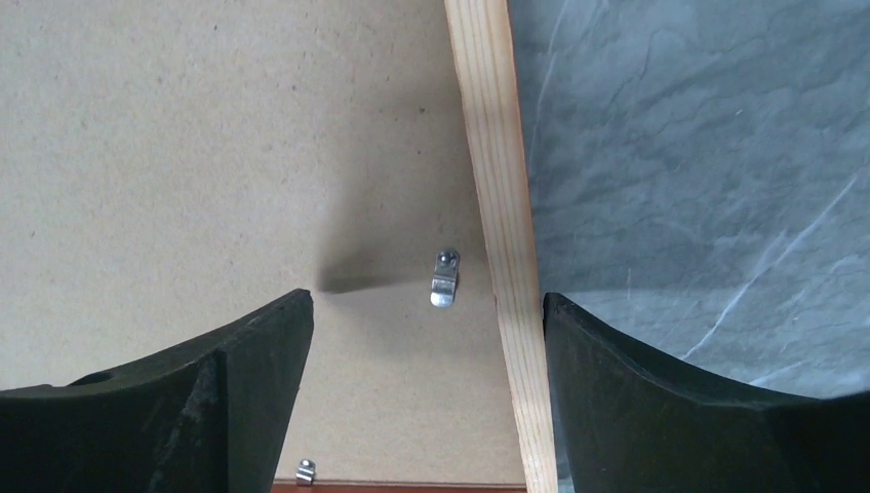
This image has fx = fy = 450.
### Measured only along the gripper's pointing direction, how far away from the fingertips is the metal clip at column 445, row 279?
About 0.9 cm.

